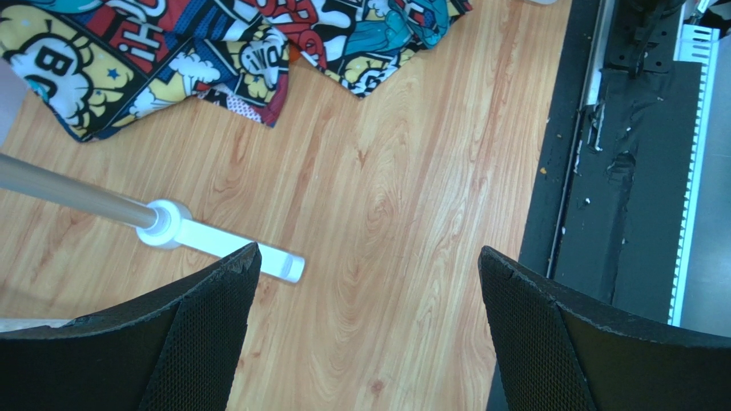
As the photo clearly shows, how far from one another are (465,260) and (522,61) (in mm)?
256

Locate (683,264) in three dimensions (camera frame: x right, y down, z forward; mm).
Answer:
(330, 58, 387)

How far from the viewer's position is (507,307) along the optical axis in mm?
118

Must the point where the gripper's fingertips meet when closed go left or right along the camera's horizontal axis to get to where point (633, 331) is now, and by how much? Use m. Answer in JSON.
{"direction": "right", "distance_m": 0.050}

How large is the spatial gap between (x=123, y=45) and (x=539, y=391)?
0.578m

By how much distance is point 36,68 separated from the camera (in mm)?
453

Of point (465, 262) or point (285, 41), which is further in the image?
point (285, 41)

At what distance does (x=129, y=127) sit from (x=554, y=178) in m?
0.552

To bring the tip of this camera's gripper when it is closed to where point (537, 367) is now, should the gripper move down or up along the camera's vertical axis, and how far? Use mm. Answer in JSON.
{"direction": "down", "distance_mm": 23}

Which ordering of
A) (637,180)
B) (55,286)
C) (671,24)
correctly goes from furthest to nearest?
(55,286)
(671,24)
(637,180)

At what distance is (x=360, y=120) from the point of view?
46.3cm

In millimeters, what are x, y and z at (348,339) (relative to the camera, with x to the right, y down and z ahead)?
(-25, 146, 413)

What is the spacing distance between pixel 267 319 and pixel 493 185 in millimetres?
304

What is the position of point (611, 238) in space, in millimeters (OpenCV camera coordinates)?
(263, 33, 400)

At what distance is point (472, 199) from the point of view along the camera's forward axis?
42.9 cm

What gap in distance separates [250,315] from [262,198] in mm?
140

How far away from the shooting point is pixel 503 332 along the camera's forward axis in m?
0.123

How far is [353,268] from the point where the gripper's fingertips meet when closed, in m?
0.284

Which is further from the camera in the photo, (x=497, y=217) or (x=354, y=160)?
(x=354, y=160)

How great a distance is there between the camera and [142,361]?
7.4 cm

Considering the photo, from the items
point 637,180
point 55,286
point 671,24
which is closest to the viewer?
point 637,180

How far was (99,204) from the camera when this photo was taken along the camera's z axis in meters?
0.342

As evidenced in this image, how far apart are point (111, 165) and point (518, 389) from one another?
0.556 m

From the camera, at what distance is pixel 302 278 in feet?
1.420

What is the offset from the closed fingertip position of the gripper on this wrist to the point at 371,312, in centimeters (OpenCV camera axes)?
(0.2, 9.7, 26.7)

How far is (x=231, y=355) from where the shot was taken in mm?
120
